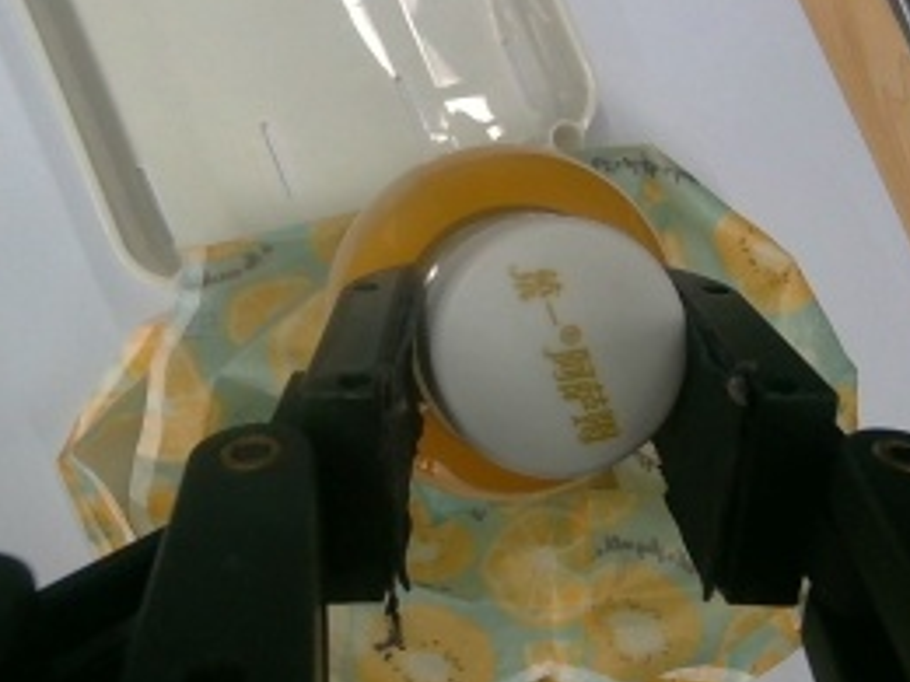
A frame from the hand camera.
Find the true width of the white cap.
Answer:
3.2 centimeters
